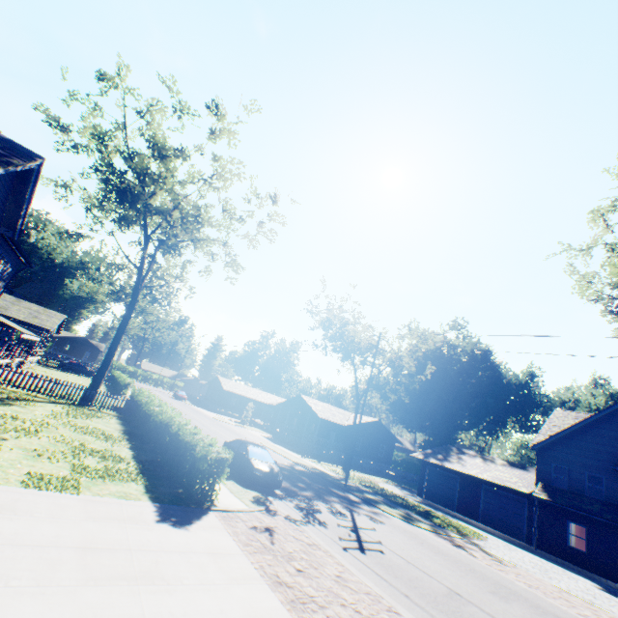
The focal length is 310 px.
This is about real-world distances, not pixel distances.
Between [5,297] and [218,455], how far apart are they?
3898cm

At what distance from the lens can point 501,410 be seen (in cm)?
5312

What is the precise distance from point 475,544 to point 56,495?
2075 centimetres

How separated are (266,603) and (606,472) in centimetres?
2698

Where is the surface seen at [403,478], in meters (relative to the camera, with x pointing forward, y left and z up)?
(40.16, -12.24, -22.02)

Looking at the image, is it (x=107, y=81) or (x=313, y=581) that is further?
(x=107, y=81)

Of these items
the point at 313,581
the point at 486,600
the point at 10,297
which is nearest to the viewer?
the point at 313,581

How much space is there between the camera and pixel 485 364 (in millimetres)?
56375

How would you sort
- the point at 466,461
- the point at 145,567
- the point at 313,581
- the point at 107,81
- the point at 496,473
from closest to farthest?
the point at 145,567 → the point at 313,581 → the point at 107,81 → the point at 496,473 → the point at 466,461

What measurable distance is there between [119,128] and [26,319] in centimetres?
2392

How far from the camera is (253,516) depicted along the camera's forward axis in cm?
1087

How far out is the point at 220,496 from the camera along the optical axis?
38.3 ft

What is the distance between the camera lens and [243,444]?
16.7 metres

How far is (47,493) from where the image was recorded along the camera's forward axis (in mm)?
7965

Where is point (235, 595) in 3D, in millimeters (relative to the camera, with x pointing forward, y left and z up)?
(6289, 1503, -5827)

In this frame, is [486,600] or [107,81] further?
[107,81]

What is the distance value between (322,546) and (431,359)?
5553 cm

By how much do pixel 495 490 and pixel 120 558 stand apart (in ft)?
97.5

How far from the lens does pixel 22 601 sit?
4590 mm

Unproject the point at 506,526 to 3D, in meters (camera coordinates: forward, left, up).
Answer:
(24.58, -15.71, -17.32)

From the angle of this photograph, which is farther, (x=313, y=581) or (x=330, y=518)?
(x=330, y=518)

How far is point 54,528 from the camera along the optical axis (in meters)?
6.59

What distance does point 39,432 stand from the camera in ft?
41.6
